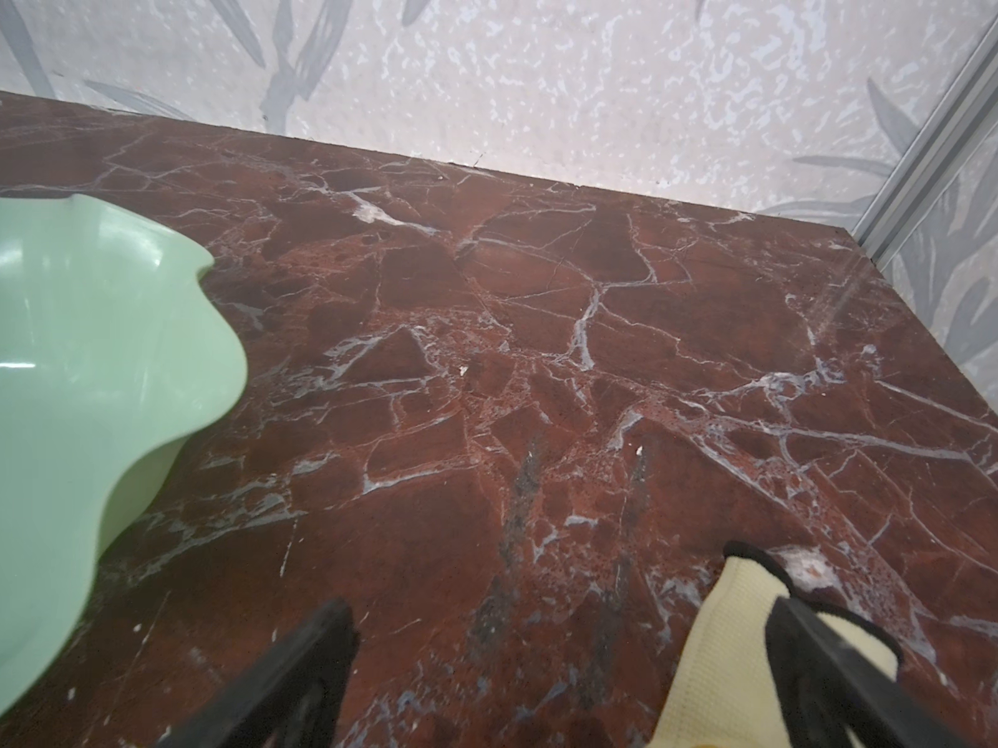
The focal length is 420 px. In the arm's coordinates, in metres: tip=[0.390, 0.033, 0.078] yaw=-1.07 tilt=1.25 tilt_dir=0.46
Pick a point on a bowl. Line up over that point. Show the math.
Bowl: at (107, 354)
Where the gripper would land: (524, 687)
Error right in the image ≈ -0.182 m
Error up in the image ≈ 0.102 m
Image right, in the arm's axes = (cos(yaw), sin(yaw)) = (cos(-1.07), sin(-1.07)) = (0.480, -0.877)
Image up, in the arm's axes = (-sin(yaw), cos(yaw)) = (0.877, 0.480)
Move = error right × image right + error up × image up = -0.182 × (0.480, -0.877) + 0.102 × (0.877, 0.480) = (0.002, 0.209) m
New position = tip + move = (0.390, 0.033) + (0.002, 0.209) = (0.392, 0.242) m
Distance to move = √(0.002² + 0.209²) = 0.209 m
Lined up before the move (within 0.02 m)? 0.209 ≥ 0.02, so no
